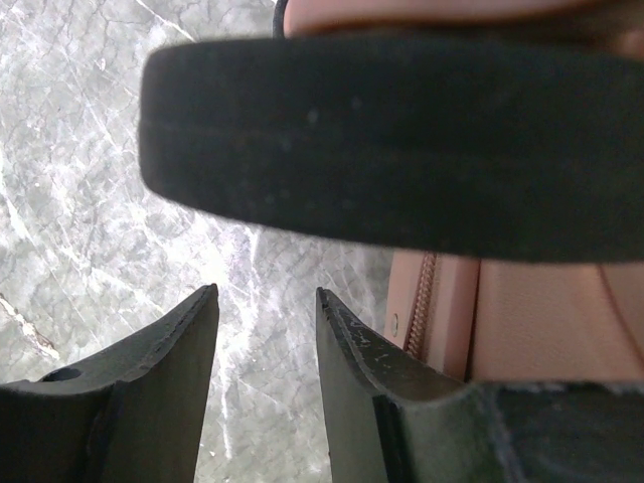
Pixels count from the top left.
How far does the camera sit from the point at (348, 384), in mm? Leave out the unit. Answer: 71
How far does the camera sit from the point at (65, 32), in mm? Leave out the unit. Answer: 200
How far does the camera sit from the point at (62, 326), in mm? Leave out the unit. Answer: 238
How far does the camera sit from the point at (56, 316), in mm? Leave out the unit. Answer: 236
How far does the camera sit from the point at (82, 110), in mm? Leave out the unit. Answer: 209
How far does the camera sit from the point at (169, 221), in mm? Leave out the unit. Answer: 225
